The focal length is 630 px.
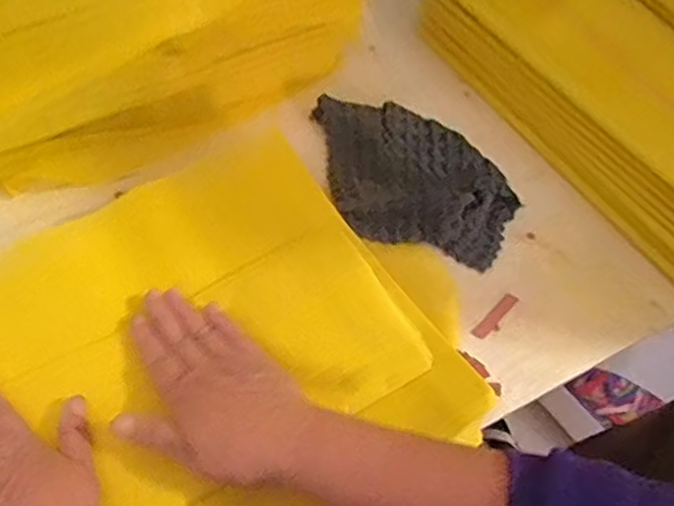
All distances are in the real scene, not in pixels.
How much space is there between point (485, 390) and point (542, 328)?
5.37 inches

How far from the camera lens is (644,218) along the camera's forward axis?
59.0 centimetres

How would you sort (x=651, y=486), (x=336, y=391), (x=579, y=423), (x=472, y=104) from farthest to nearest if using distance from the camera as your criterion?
(x=579, y=423)
(x=472, y=104)
(x=336, y=391)
(x=651, y=486)

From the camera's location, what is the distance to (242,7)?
515 millimetres

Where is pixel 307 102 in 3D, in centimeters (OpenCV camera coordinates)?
(-3.5, -13.7, 62.7)

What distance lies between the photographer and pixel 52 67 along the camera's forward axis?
43.4 cm

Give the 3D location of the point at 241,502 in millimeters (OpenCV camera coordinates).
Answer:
(-60, 156, 368)

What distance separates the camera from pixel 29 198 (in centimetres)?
50.6

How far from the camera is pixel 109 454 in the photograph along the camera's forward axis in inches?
14.09

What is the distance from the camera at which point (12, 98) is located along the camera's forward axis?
0.426 metres

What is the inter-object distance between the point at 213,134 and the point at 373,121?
147mm

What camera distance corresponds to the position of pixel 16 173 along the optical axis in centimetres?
50.6

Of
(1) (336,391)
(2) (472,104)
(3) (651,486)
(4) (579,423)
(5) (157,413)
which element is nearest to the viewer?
(3) (651,486)

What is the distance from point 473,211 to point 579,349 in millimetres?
137

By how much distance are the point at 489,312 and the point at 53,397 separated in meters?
0.341

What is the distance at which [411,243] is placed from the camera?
0.546m

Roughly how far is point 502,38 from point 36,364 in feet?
1.607

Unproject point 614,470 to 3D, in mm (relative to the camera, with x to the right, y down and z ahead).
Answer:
(128, 106, 319)

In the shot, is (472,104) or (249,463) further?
(472,104)

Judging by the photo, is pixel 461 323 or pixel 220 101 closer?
pixel 461 323

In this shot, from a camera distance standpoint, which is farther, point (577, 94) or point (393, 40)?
point (393, 40)

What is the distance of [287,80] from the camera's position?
2.000ft

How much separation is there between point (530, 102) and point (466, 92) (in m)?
0.068
